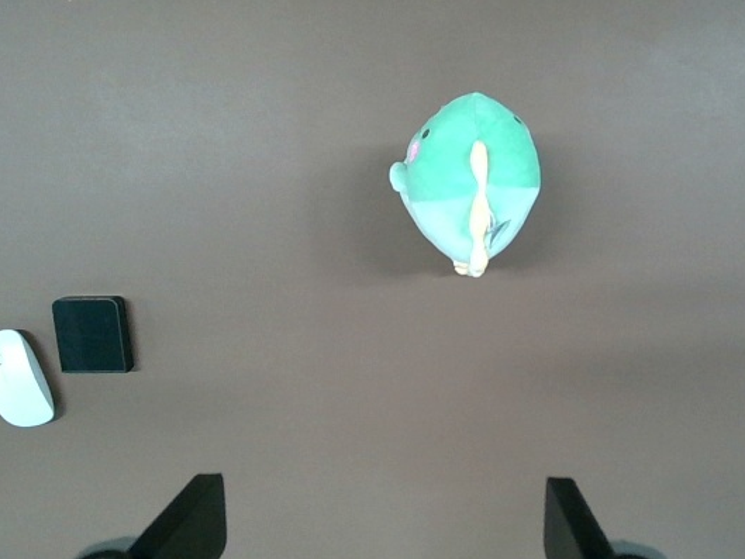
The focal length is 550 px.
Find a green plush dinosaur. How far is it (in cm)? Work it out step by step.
Position in the image: (468, 180)
Edges: (423, 232), (523, 123)
Size in pixels = √((523 − 423)² + (232 − 123)²) = 148 px
Real size ≈ 11.1 cm
Distance = focal length × real size ÷ size in pixels = 550 × 11.1 ÷ 148 = 41.2 cm
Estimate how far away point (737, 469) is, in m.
0.62
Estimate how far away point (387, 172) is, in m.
0.56
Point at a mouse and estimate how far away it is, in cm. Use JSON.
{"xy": [10, 373], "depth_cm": 58.3}
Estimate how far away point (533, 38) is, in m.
0.54
